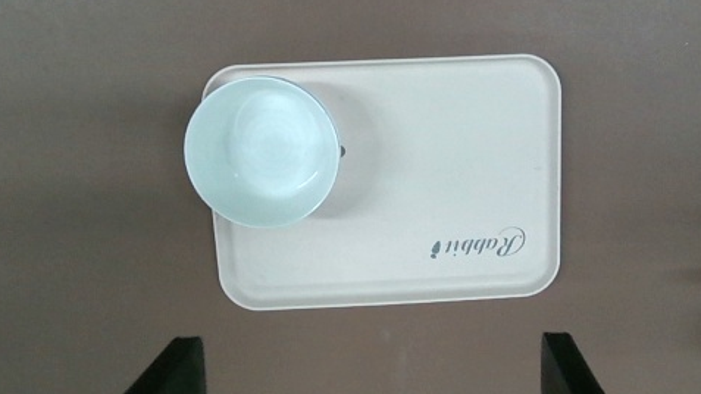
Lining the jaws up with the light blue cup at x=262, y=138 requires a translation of 11.6 cm to the left and 2.7 cm up.
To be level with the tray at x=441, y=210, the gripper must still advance 34.6 cm.
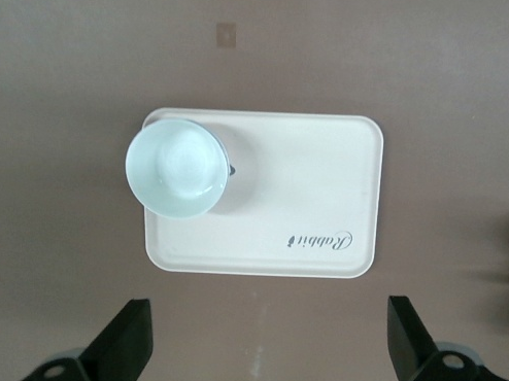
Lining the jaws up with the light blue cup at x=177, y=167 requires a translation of 14.2 cm to the left and 1.5 cm up.
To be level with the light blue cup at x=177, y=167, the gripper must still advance 34.5 cm.
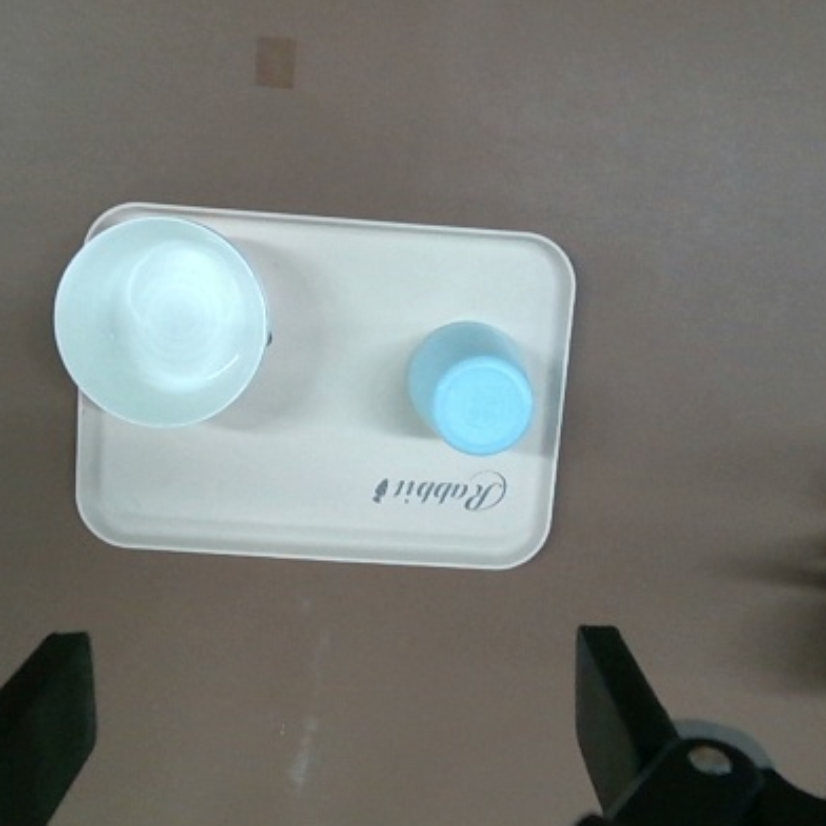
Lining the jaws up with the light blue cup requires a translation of 5.3 cm to the right and 1.0 cm up.
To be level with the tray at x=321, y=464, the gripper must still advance 36.3 cm.
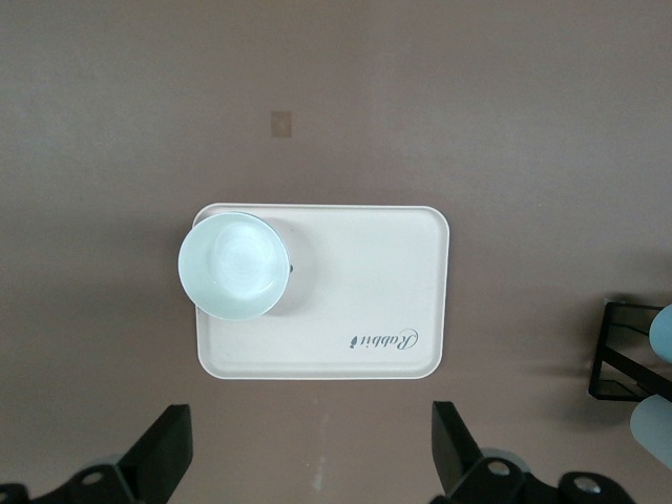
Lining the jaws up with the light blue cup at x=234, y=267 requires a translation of 11.4 cm to the left and 2.2 cm up.
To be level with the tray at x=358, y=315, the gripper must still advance 34.6 cm.
